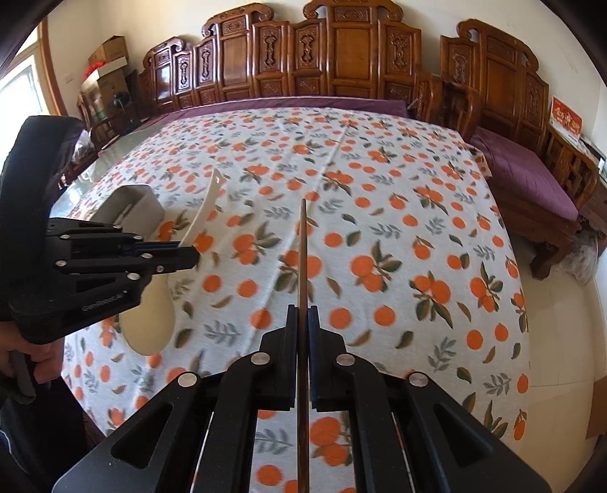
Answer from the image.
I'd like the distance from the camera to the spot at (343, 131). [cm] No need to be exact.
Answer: 45 cm
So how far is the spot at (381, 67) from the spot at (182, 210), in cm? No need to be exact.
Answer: 117 cm
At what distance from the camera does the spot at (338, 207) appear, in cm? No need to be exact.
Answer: 30 cm
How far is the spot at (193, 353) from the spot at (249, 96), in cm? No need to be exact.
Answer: 145 cm
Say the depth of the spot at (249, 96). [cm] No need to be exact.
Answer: 115 cm
